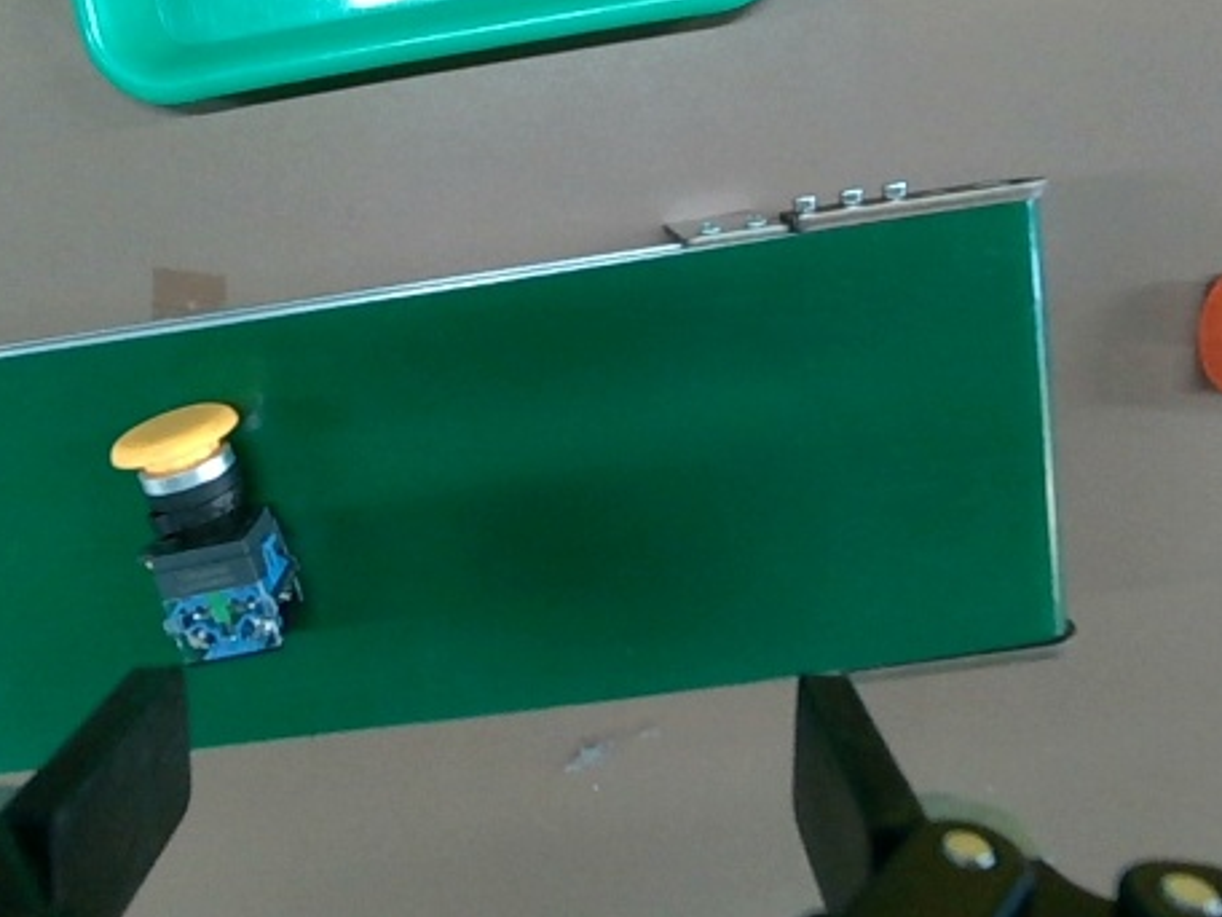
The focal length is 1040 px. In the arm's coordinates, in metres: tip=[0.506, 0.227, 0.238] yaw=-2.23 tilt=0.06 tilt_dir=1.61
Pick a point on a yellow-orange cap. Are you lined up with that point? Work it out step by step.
Yellow-orange cap: pixel (172, 441)
Going straight down, the gripper lands at: (553, 426)
Offset right in the picture ~ -0.117 m
Offset up in the picture ~ 0.001 m
Picture right, in the arm's axes = (cos(yaw), sin(yaw)) = (cos(-2.23), sin(-2.23)) = (-0.612, -0.790)
Picture up, in the arm's axes = (-sin(yaw), cos(yaw)) = (0.790, -0.612)
Move = offset right * picture right + offset up * picture up = -0.117 * (-0.612, -0.790) + 0.001 * (0.790, -0.612) = (0.072, 0.092) m
Target = tip + move = (0.506, 0.227) + (0.072, 0.092) = (0.578, 0.319) m
Length of the move = sqrt(0.072**2 + 0.092**2) = 0.117 m
Lined up (within 0.02 m)? 0.117 >= 0.02, so no
